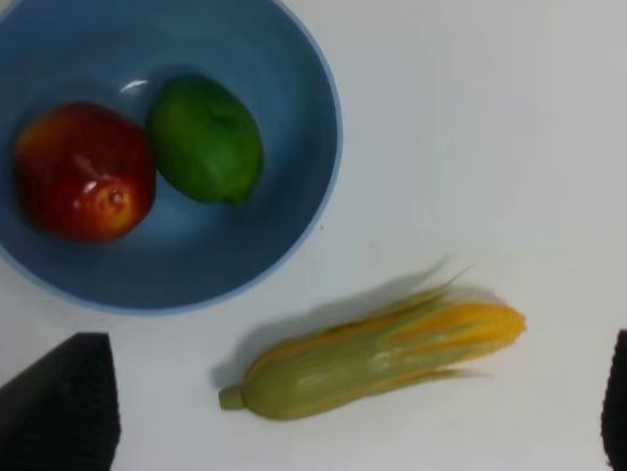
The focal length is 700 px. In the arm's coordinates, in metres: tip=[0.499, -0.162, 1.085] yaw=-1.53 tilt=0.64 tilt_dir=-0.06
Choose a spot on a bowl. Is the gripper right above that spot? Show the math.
Bowl: pixel (280, 36)
Where the gripper would land: (295, 384)
Offset right in the picture: about -0.014 m
Offset up in the picture: about 0.195 m
Picture right, in the arm's axes = (cos(yaw), sin(yaw)) = (cos(-1.53), sin(-1.53)) = (0.041, -0.999)
Picture up, in the arm's axes = (-sin(yaw), cos(yaw)) = (0.999, 0.041)
Move = offset right * picture right + offset up * picture up = -0.014 * (0.041, -0.999) + 0.195 * (0.999, 0.041) = (0.194, 0.022) m
Target = tip + move = (0.499, -0.162) + (0.194, 0.022) = (0.693, -0.140) m
Distance to move = sqrt(0.194^2 + 0.022^2) = 0.195 m
Lined up (within 0.02 m)? 0.195 >= 0.02, so no
